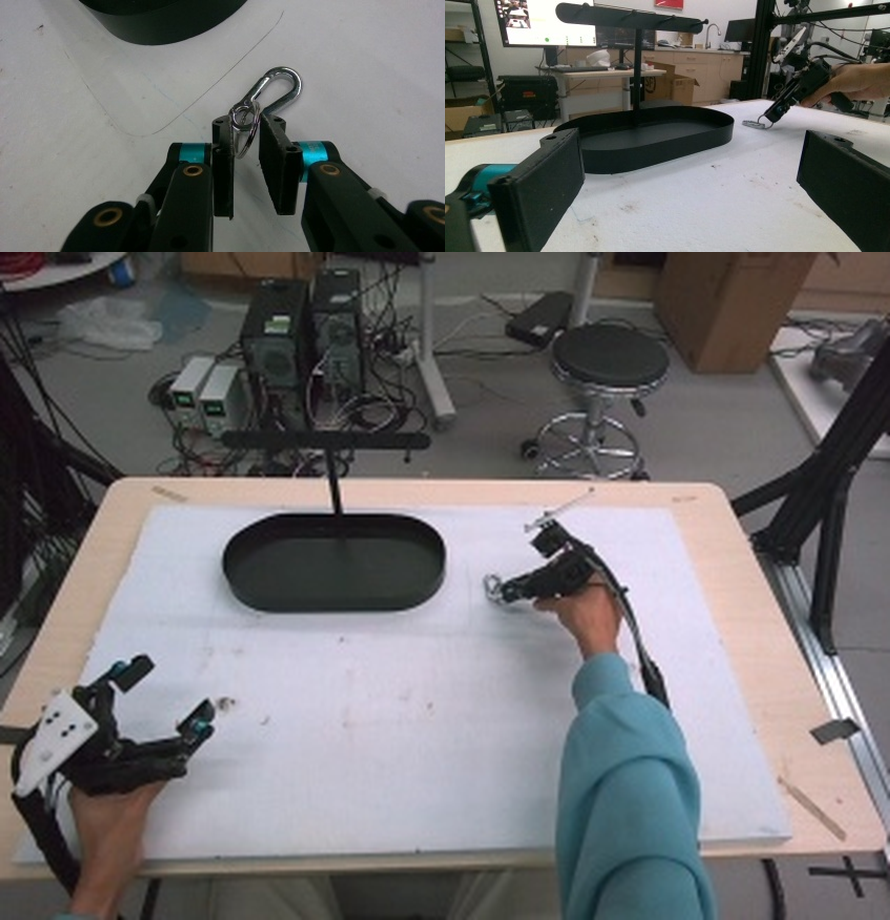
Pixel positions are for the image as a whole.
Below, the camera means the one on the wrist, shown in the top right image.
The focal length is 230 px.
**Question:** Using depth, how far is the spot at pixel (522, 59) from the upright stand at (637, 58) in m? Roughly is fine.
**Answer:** 2.7 metres

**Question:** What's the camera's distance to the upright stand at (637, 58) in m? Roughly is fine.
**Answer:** 0.4 metres

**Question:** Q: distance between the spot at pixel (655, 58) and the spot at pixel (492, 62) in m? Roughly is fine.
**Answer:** 1.8 metres

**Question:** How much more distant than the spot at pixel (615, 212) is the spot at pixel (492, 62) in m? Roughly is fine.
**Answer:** 2.2 metres

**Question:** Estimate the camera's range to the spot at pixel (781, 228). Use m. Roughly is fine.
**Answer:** 0.2 metres

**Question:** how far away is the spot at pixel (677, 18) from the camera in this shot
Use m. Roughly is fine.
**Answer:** 0.4 metres

